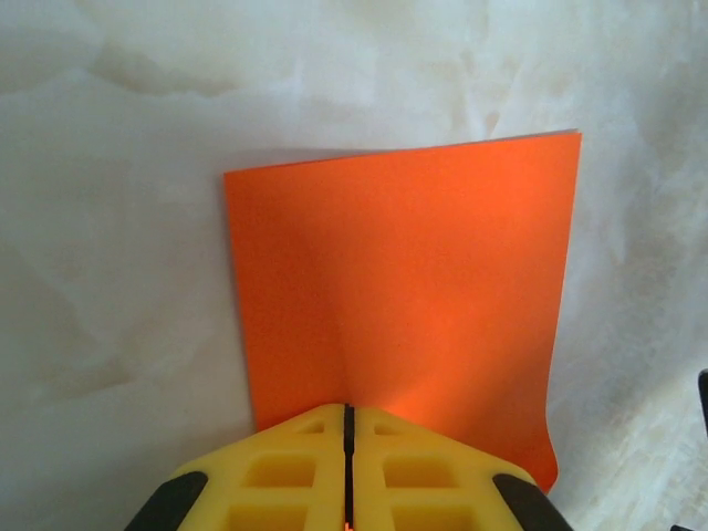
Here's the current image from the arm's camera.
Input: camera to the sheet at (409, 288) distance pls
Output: Around 9.5 centimetres.
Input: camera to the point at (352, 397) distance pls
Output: Around 9.4 centimetres.
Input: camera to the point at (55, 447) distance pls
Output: Around 6.5 centimetres.
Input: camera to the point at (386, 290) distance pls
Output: Around 9.2 centimetres.
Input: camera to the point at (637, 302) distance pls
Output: Around 16.2 centimetres.
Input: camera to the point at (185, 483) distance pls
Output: Around 6.1 centimetres.
